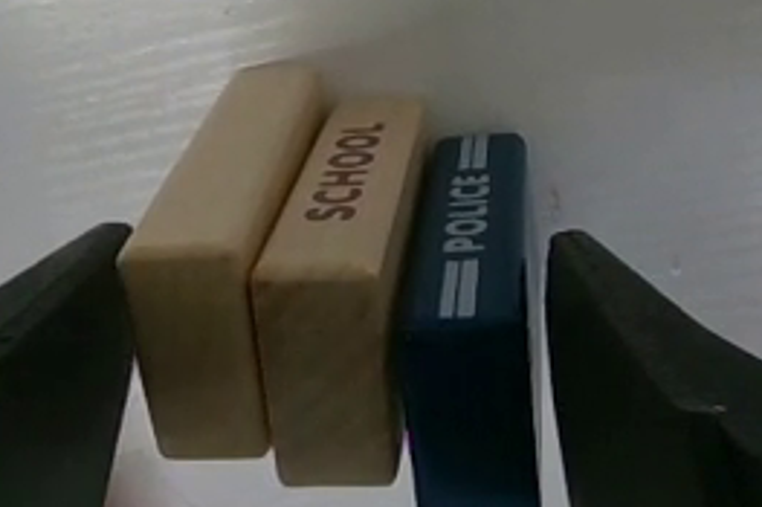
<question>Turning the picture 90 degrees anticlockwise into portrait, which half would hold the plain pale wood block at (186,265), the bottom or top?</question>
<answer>bottom</answer>
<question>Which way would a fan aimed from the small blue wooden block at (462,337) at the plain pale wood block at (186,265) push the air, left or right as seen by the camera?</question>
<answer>left</answer>
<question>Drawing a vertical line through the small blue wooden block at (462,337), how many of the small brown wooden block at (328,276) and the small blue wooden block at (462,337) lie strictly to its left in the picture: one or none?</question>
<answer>one</answer>
